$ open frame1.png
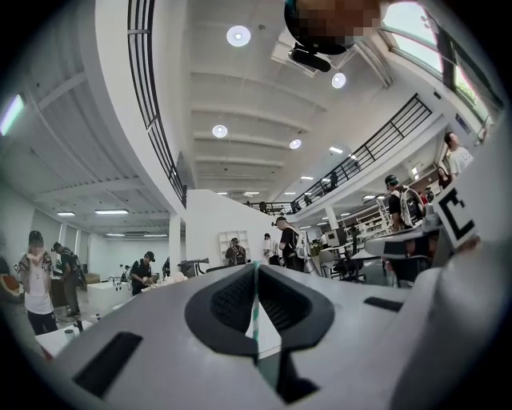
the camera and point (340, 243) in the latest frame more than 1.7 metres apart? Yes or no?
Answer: Yes.
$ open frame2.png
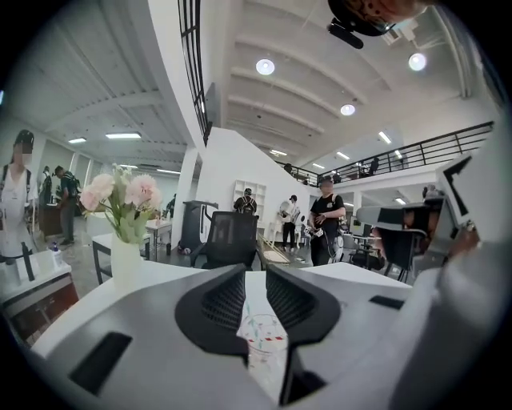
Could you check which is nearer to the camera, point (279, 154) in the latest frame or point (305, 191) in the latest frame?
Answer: That's point (305, 191) in the latest frame.
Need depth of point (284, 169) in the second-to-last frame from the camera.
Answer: 8.75 metres, roughly.
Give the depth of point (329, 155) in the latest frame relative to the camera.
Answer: Its depth is about 7.45 metres.
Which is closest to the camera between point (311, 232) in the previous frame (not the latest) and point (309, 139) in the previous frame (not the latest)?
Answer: Point (309, 139) in the previous frame (not the latest) is the nearer one.
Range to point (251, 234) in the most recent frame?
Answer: Depth: 1.23 metres.
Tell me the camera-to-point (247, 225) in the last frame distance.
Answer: It's 1.27 metres away.
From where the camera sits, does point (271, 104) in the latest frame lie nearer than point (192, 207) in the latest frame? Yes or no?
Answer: No.
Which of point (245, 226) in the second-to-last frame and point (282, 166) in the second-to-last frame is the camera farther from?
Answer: Point (282, 166) in the second-to-last frame, it's more distant.
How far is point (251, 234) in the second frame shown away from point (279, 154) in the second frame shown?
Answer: That's roughly 9.50 metres.
